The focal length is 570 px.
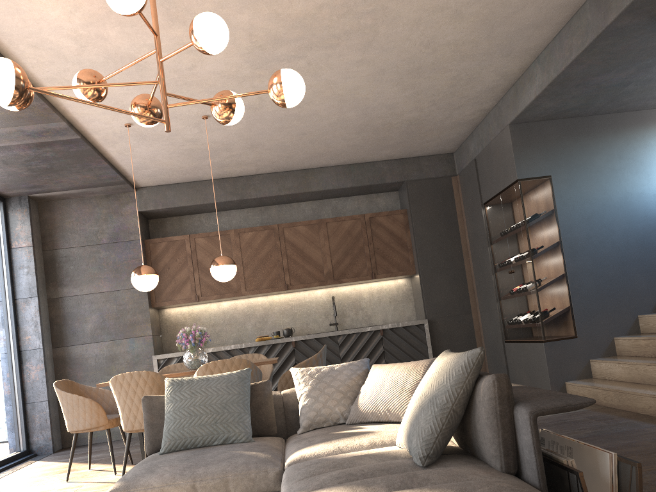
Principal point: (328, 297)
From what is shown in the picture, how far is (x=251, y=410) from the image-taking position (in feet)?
11.1

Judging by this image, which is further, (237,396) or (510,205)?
(510,205)

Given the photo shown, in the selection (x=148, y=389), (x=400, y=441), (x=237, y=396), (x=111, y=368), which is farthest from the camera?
(x=111, y=368)

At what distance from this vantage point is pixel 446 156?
7.36 metres

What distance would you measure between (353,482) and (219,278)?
10.9 feet

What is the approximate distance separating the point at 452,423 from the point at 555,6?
3475 millimetres

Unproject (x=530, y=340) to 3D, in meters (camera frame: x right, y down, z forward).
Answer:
(2.08, 0.44, 5.82)

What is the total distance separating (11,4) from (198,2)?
1073 millimetres

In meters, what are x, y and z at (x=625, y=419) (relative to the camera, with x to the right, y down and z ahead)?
(2.20, 0.90, 4.19)

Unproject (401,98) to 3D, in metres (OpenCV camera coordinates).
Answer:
(0.70, -1.90, 5.41)

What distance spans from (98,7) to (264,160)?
10.9 feet

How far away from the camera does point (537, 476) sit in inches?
74.5

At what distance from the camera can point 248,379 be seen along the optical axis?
3397mm

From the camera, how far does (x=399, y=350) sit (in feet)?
23.0

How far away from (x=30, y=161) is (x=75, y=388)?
91.8 inches

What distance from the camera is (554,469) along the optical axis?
205 centimetres

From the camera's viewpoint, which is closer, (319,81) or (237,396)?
(237,396)

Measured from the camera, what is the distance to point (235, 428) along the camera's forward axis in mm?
3155

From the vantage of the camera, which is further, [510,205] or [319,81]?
[510,205]

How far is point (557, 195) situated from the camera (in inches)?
221

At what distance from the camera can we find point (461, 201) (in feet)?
23.9

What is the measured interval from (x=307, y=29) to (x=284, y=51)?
32 centimetres

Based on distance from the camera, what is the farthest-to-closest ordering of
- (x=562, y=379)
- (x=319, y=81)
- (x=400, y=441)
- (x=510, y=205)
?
1. (x=510, y=205)
2. (x=562, y=379)
3. (x=319, y=81)
4. (x=400, y=441)
